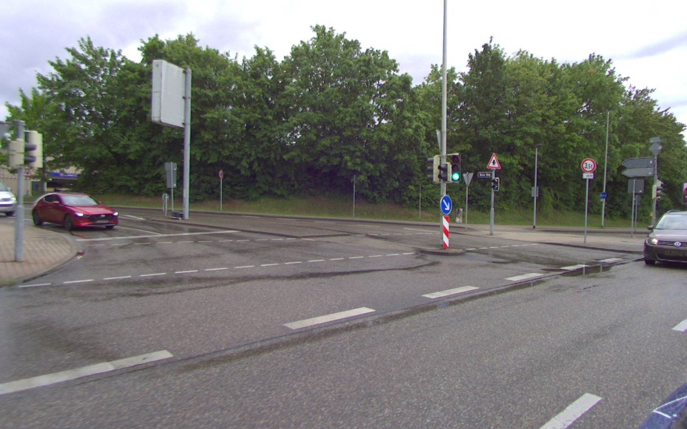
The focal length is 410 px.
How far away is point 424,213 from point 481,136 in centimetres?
797

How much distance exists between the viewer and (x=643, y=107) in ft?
147

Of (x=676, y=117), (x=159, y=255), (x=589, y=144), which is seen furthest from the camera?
(x=676, y=117)

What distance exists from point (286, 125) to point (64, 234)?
801 inches

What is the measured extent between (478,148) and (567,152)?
1178cm

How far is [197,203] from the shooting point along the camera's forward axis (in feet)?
113

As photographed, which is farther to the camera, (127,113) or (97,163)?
(97,163)

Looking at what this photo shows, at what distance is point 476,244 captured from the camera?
15.7m

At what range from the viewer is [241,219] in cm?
2392

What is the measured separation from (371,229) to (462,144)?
19.1 metres

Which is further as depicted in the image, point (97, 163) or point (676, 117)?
point (676, 117)

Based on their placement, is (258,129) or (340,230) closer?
(340,230)

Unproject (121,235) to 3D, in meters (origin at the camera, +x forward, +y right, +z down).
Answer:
(15.01, -8.18, 0.76)

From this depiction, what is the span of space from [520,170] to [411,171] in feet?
34.5

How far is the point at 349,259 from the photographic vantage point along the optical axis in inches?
440

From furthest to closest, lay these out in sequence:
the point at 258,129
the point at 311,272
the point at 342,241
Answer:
the point at 258,129, the point at 342,241, the point at 311,272

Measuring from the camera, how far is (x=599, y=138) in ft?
130

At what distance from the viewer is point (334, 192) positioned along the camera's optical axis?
120 ft

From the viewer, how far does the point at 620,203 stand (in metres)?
47.9

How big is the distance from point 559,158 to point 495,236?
2305cm

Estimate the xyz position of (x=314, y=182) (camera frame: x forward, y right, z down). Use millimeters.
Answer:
(37455, -2671, -2844)

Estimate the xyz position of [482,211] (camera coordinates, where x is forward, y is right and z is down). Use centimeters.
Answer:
(3763, 1268, -22)

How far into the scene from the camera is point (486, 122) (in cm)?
3744
